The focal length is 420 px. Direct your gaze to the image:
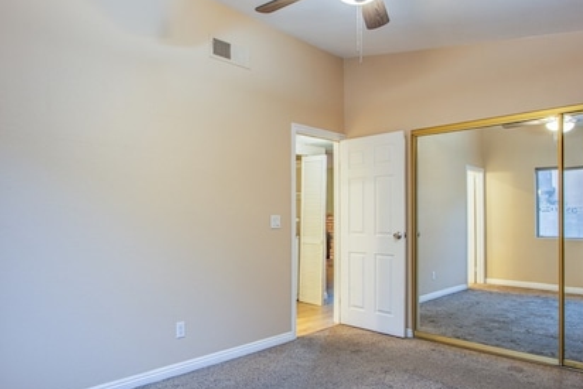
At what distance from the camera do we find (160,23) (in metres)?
3.06

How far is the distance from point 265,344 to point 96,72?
2572 mm

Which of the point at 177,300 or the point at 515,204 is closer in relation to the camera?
the point at 177,300

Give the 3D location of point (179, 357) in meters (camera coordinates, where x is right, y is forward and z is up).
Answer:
(-0.85, 3.08, -1.22)

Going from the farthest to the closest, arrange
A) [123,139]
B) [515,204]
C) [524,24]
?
1. [515,204]
2. [524,24]
3. [123,139]

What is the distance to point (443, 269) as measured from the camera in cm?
451

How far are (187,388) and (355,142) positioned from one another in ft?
9.50

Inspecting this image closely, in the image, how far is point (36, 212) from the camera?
2.42 metres

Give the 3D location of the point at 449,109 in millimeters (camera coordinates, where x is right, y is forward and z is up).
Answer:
(1470, 4074, 789)

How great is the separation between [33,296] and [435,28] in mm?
3577

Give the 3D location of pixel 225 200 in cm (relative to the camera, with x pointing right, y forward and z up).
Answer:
(-55, 345, -5)

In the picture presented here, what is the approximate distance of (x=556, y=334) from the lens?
3517 millimetres

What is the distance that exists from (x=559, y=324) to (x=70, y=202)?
12.3 feet

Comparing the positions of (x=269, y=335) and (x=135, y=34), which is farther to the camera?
(x=269, y=335)

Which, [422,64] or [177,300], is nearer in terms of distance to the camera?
[177,300]

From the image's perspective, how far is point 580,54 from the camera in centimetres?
351

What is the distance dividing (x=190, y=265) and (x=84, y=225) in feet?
2.78

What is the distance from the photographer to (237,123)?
11.7ft

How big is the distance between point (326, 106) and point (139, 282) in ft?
8.68

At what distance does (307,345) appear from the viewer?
3836mm

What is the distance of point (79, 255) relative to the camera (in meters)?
2.59

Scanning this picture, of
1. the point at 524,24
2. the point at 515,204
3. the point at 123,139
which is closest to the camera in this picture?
the point at 123,139

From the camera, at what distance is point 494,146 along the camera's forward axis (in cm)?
404
